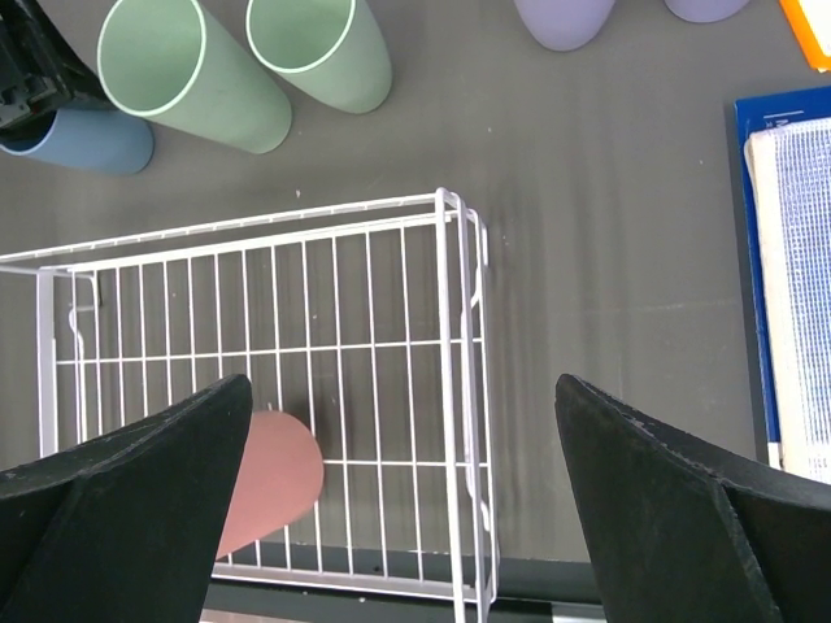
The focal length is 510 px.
**Could you estimate how far the light blue cup at 105,142 is from the fingertips of the gripper? Reply in plain English.**
Around 16.3 inches to the light blue cup at 105,142.

**how far do I still have to push forward to be even with the green cup at 174,70
Reply in plain English.**
About 12.0 inches.

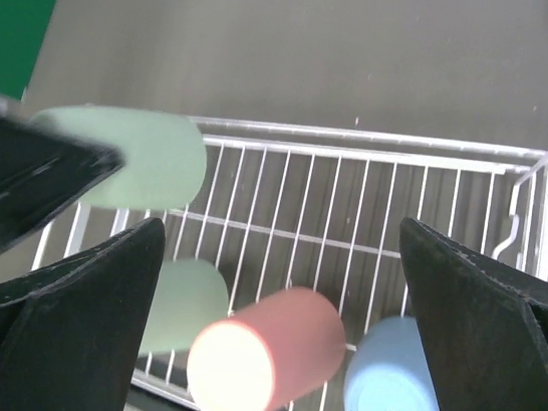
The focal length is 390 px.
**Could you estimate how far the pink cup is from the fingertips of the gripper? Reply in plain English.**
Around 4.8 inches to the pink cup.

